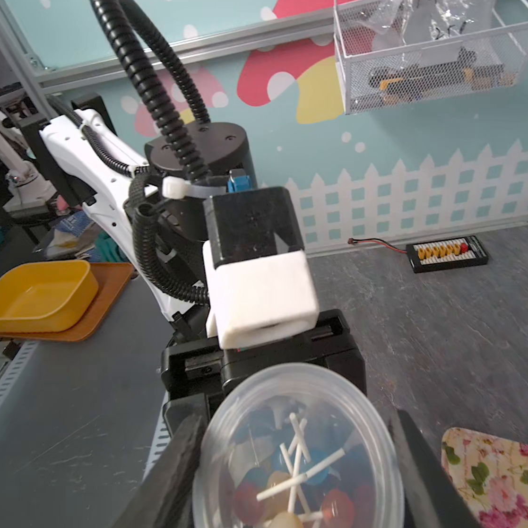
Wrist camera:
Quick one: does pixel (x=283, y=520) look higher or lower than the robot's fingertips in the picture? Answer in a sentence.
Pixel (x=283, y=520) is lower in the picture.
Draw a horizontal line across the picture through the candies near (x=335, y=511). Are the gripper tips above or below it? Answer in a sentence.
The gripper tips appear above the candies near (x=335, y=511) in the picture.
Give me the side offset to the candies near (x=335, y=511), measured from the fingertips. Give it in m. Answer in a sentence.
Seen from the wrist camera, the candies near (x=335, y=511) is offset from the fingertips by 0.013m to the right.
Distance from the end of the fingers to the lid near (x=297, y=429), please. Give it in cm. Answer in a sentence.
Measured from the fingertips, the lid near (x=297, y=429) is 0.7cm away.
